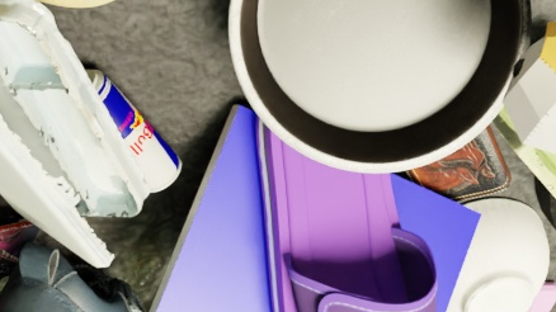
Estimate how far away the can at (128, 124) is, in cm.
75.6
